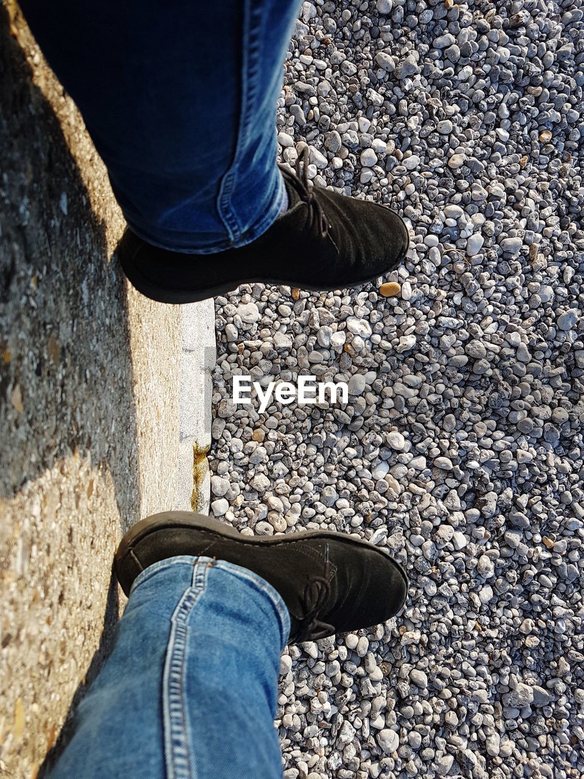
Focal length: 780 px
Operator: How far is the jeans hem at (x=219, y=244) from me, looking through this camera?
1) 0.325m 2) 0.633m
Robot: 2)
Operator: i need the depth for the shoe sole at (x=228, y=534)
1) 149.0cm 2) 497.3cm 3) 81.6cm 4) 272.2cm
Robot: 3)
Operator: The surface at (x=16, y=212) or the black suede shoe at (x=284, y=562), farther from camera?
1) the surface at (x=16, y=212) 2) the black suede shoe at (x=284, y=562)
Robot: 2)
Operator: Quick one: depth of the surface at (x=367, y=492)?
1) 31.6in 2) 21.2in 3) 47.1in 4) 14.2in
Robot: 3)
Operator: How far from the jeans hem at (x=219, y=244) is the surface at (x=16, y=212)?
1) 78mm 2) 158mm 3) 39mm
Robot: 2)
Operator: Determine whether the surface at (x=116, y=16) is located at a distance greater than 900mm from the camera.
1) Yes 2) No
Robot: 2)
